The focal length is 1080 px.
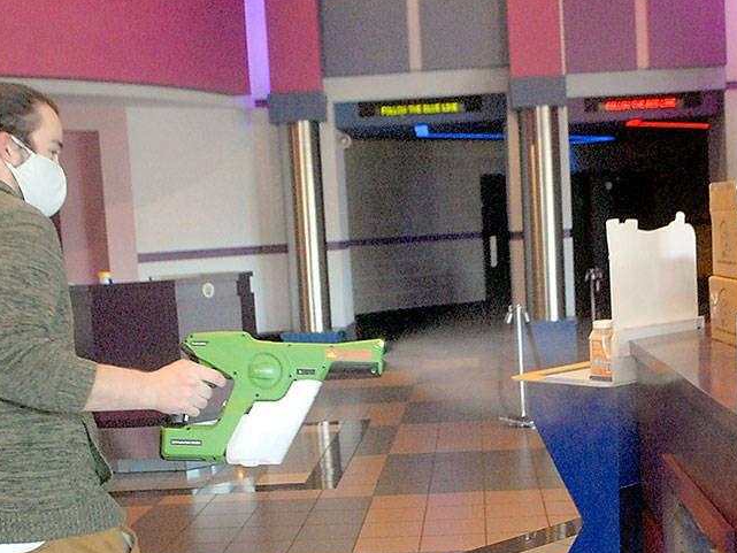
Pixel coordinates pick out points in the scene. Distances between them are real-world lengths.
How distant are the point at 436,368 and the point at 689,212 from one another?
22.6 ft

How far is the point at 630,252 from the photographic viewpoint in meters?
3.57

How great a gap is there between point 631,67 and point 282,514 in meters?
6.75

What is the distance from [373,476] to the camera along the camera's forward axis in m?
6.39

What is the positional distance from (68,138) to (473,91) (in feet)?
13.0

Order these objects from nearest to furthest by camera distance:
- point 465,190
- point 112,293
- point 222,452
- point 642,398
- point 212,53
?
point 222,452 → point 642,398 → point 112,293 → point 212,53 → point 465,190

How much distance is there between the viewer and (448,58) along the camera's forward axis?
11173 mm

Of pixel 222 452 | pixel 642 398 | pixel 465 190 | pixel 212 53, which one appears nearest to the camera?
pixel 222 452

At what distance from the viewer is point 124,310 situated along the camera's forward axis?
686 cm

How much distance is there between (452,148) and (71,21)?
830 cm

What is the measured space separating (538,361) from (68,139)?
5.16 meters

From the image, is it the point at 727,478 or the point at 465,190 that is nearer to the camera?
the point at 727,478

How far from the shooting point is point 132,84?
361 inches

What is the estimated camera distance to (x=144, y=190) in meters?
10.7

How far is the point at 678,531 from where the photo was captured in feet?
9.40

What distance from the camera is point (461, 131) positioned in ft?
49.6

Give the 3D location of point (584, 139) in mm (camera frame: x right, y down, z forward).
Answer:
(3159, -1993, 15662)

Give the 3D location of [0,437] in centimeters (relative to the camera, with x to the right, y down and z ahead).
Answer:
(-64, 28, 189)

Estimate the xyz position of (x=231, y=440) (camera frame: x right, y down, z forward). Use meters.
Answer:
(-0.26, 0.32, 2.09)

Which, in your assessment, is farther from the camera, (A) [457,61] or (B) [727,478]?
(A) [457,61]

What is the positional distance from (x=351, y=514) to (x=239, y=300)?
7.44ft

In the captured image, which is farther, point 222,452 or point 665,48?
point 665,48

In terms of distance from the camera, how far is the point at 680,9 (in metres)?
10.7
